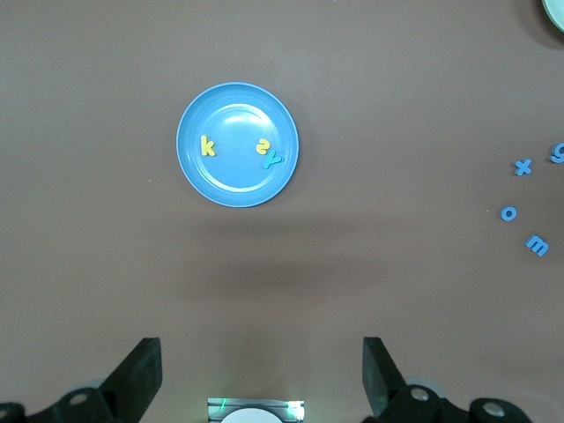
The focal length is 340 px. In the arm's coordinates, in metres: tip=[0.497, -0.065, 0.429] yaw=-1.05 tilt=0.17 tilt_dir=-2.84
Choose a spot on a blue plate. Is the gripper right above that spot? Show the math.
Blue plate: at (238, 147)
Where the gripper would land: (287, 188)
Error right in the image ~ -0.081 m
Error up in the image ~ 0.070 m
Image right, in the arm's axes = (cos(yaw), sin(yaw)) = (cos(-1.05), sin(-1.05)) = (0.498, -0.867)
Image up, in the arm's axes = (-sin(yaw), cos(yaw)) = (0.867, 0.498)
Move = error right * image right + error up * image up = -0.081 * (0.498, -0.867) + 0.070 * (0.867, 0.498) = (0.020, 0.105) m
Target = tip + move = (0.497, -0.065) + (0.020, 0.105) = (0.517, 0.040) m
Distance to move = sqrt(0.020**2 + 0.105**2) = 0.107 m
Lined up (within 0.02 m)? 0.107 >= 0.02, so no
